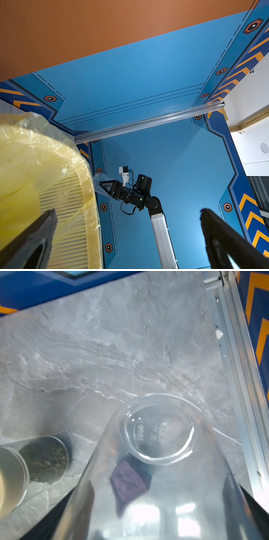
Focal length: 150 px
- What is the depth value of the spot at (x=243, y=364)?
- Approx. 26.3 cm.
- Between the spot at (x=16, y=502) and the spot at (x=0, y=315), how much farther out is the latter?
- Approx. 16.4 cm.
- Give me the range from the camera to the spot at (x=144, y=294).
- Approx. 28.3 cm.
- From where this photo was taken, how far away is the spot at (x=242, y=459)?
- Approx. 22.9 cm.
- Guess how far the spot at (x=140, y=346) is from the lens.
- Approx. 28.2 cm.
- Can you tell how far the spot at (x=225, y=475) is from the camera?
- Approx. 15.9 cm.
